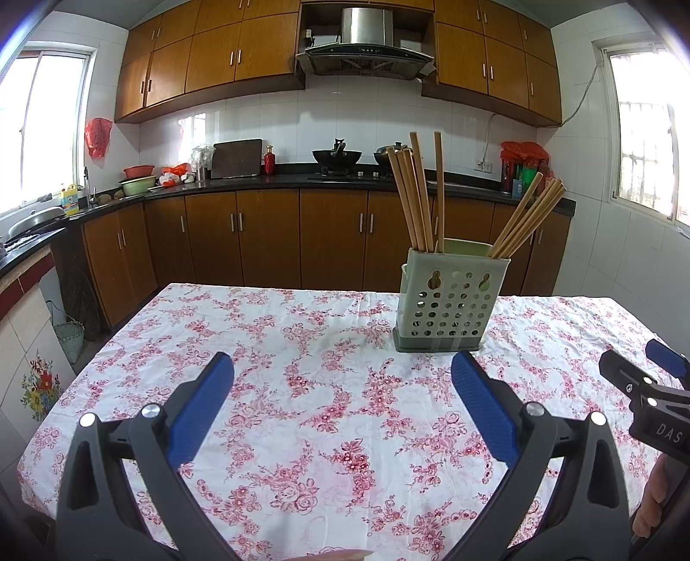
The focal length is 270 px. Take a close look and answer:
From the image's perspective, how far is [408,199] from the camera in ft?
0.799

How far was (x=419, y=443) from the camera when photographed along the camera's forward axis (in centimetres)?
21.4

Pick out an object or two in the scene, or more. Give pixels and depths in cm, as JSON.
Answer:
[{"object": "floral tablecloth", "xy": [301, 388], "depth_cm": 27.9}]

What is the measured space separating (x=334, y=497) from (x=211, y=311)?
1.153 ft

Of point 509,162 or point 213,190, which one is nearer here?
point 213,190

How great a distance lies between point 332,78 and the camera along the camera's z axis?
5.159ft

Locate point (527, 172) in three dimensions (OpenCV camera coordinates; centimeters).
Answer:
(145.3, -86.3, 159.0)

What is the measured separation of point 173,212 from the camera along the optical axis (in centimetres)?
142.8

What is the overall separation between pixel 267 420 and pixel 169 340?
21.2cm

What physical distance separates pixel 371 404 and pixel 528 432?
8.93 inches

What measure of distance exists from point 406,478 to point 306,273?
1472 millimetres

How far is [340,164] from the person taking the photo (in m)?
1.523

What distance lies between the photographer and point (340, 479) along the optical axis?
0.181 metres

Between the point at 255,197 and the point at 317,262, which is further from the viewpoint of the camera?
the point at 317,262

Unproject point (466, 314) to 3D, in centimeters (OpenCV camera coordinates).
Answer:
(16.2, 4.3, 32.1)

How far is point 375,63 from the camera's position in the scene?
130.1 cm

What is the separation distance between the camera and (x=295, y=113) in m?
1.691

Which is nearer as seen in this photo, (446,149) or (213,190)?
(213,190)
